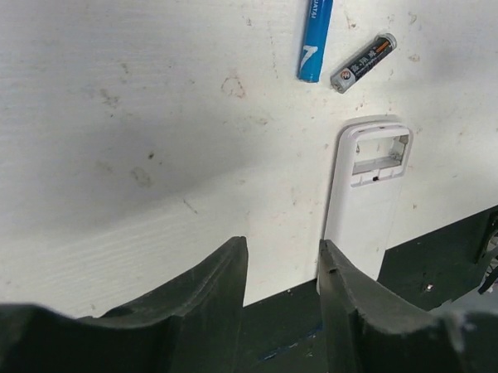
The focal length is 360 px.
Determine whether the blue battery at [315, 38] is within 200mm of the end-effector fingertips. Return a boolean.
True
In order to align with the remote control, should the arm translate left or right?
Pretty sure it's right.
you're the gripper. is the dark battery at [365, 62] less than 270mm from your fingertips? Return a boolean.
True
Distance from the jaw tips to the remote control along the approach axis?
That'd be 69mm.
